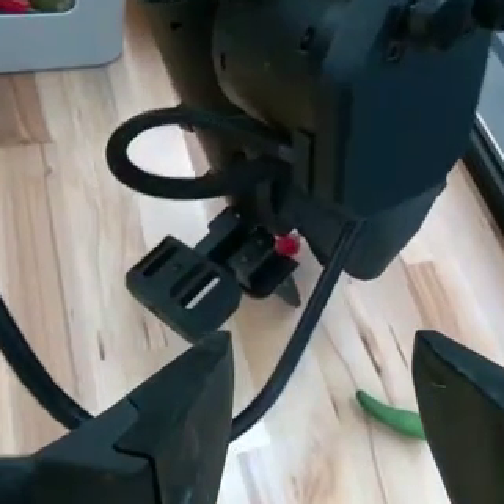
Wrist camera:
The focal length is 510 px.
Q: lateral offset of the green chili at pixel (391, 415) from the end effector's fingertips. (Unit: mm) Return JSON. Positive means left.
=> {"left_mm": -57}
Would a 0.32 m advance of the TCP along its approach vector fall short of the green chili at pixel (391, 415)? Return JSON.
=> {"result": false}
